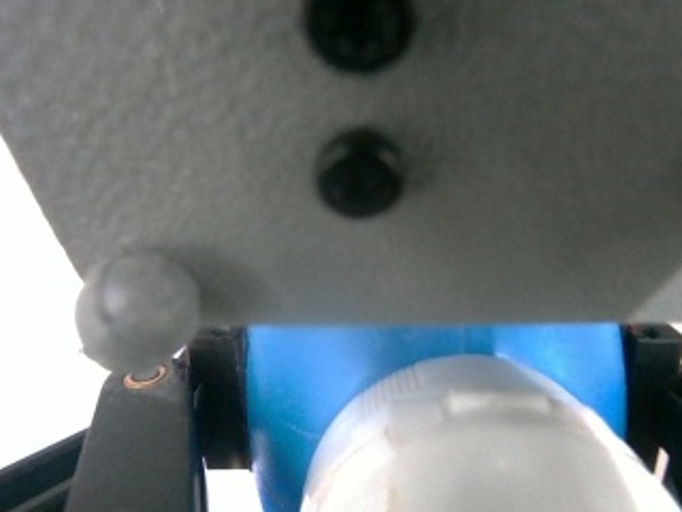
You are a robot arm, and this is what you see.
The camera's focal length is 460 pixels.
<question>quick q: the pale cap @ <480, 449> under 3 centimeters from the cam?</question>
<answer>No.</answer>
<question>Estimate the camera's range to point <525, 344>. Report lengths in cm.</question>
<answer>It's about 6.7 centimeters away.</answer>
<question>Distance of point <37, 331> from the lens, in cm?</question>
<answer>That's 31.3 centimeters.</answer>
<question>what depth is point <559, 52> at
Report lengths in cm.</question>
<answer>It's 3.3 centimeters away.</answer>
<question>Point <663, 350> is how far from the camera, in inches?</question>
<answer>That's 2.8 inches.</answer>
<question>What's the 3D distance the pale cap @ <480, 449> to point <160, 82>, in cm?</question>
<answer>Looks like 4.8 centimeters.</answer>
